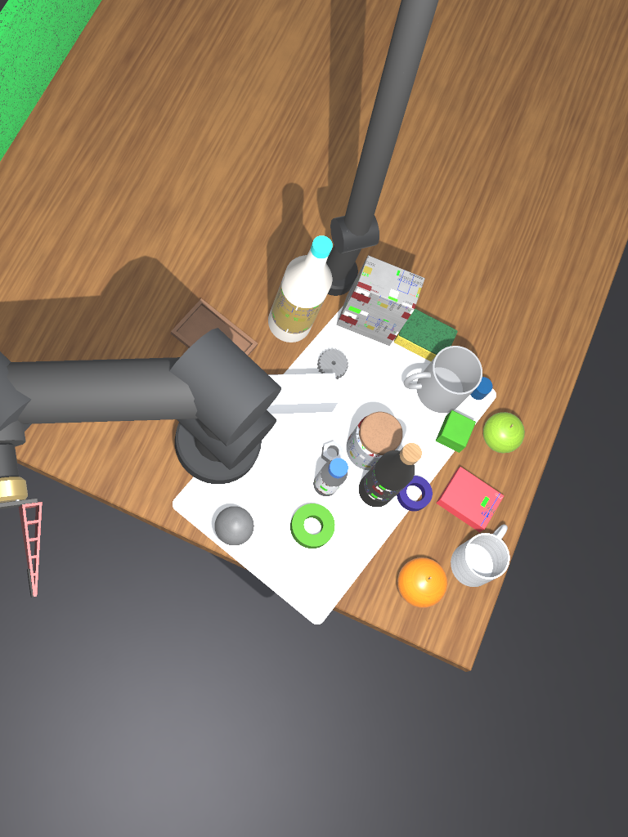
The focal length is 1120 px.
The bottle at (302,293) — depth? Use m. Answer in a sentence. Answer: The camera is separated from the bottle at (302,293) by 1.75 m.
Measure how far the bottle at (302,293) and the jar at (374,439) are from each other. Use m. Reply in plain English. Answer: Straight-line distance, the bottle at (302,293) to the jar at (374,439): 0.26 m.
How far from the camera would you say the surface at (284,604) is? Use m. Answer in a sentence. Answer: Measured from the camera, the surface at (284,604) is 2.69 m away.
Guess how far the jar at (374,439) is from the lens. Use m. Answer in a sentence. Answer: The camera sees the jar at (374,439) at a depth of 1.80 m.
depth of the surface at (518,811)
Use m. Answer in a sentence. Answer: The surface at (518,811) sits 2.64 m from the camera.
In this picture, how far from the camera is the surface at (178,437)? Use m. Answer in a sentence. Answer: Along the camera's viewing axis, the surface at (178,437) is 1.81 m out.
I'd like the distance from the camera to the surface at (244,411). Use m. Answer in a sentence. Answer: Relative to the camera, the surface at (244,411) sits at a depth of 1.43 m.
